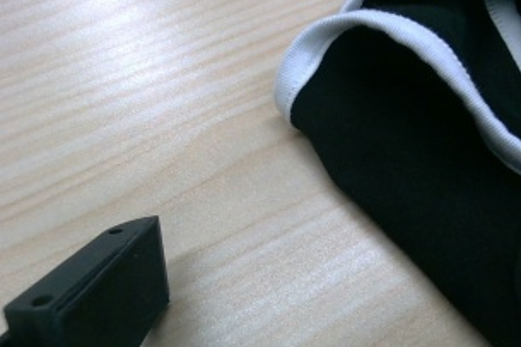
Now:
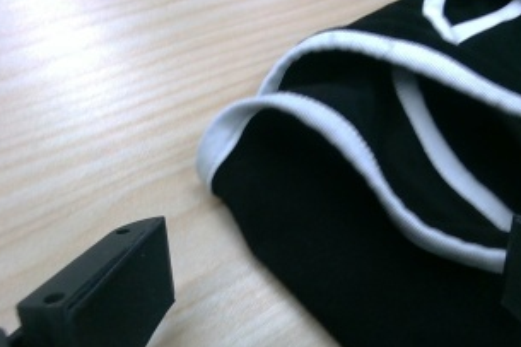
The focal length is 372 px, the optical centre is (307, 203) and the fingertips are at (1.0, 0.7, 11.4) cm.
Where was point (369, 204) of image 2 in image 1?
[465, 136]
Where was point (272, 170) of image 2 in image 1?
[356, 100]
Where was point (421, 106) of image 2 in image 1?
[518, 30]
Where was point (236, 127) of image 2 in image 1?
[318, 49]
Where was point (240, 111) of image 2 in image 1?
[323, 31]
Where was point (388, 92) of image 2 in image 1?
[480, 16]
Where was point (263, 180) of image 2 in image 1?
[347, 110]
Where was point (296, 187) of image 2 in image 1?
[383, 117]
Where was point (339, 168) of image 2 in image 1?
[430, 93]
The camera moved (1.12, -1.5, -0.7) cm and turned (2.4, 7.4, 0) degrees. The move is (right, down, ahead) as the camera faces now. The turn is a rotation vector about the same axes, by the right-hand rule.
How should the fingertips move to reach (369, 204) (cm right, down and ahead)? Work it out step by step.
In image 1: (465, 136)
Lens distortion: small
With the camera's turn undone = (465, 136) rotated by (-2.4, -7.4, 0) degrees = (410, 155)
Disparity in y = 155 - 204 = -49 px
Pixels from centre = 155 - 203 = -48 px
Depth = (focal length · move down - pixels from centre · move ahead) / disparity = (372 · (-1.5) - (-48) · (-0.7)) / (-49) = (-558 - 33.6) / (-49) = -591.6 / (-49) = 12.1 cm
Right of the camera = (x - centre x) · depth / focal length = (369 - 307) · 12.1 / 372 = 2.0 cm
Down from the camera = (y - centre y) · depth / focal length = (204 - 203) · 12.1 / 372 = 0.0 cm
Offset = (right, down, depth) - fingertips = (2.0, 0.0, 12.1) - (1.0, 0.7, 11.4) = (1.0, -0.7, 0.7) cm
Between the fingers? maybe
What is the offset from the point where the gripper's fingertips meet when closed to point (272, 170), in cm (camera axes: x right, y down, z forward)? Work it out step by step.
In image 1: (356, 100)
Lens distortion: small
With the camera's turn undone = (356, 100) rotated by (-2.4, -7.4, 0) degrees = (307, 117)
Disparity in y = 117 - 170 = -53 px
Pixels from centre = 117 - 203 = -86 px
Depth = (focal length · move down - pixels from centre · move ahead) / disparity = (372 · (-1.5) - (-86) · (-0.7)) / (-53) = (-558 - 60.2) / (-53) = -618.2 / (-53) = 11.7 cm
Right of the camera = (x - centre x) · depth / focal length = (272 - 307) · 11.7 / 372 = -1.1 cm
Down from the camera = (y - centre y) · depth / focal length = (170 - 203) · 11.7 / 372 = -1.0 cm
Offset = (right, down, depth) - fingertips = (-1.1, -1.0, 11.7) - (1.0, 0.7, 11.4) = (-2.1, -1.7, 0.3) cm
Between the fingers? maybe
